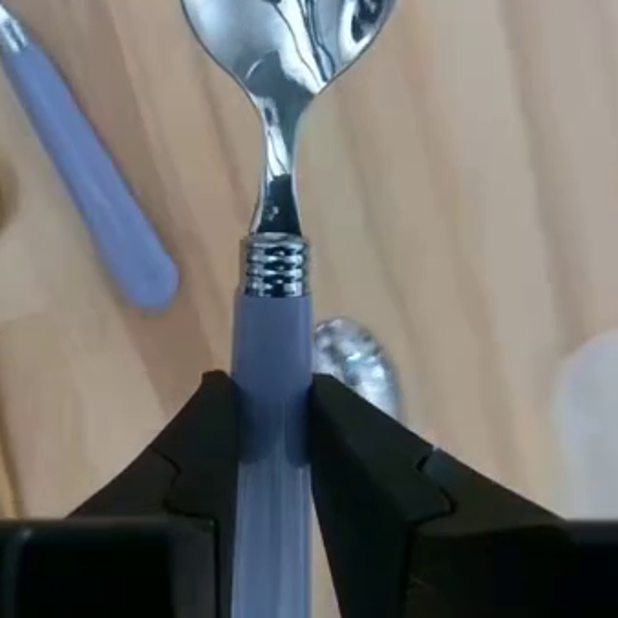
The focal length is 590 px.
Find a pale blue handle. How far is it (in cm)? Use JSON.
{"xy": [128, 245], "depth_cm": 18.3}
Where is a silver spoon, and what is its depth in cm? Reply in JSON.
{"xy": [287, 17], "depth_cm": 9.1}
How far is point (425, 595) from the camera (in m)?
0.06
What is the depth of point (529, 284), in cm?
19.3
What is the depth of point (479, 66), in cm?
18.3
